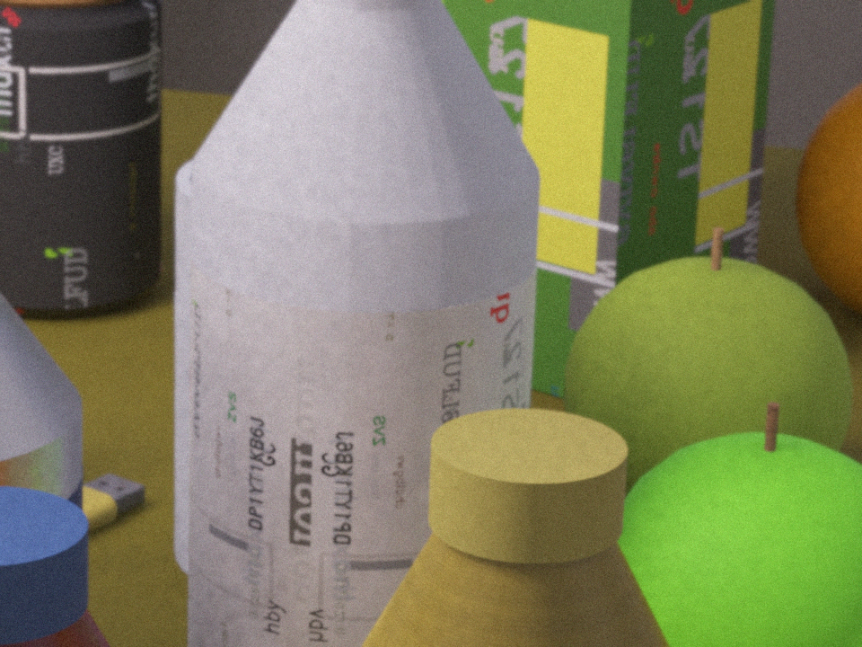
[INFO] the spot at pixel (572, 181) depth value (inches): 31.5
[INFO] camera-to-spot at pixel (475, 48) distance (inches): 31.9
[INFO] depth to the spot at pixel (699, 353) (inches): 27.9
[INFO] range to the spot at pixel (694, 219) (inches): 32.5
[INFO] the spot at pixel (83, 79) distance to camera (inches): 33.0
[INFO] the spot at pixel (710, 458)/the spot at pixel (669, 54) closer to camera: spot at pixel (710, 458)
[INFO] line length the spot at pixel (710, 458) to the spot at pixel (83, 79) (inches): 11.0
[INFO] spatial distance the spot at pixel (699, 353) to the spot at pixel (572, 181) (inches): 4.2
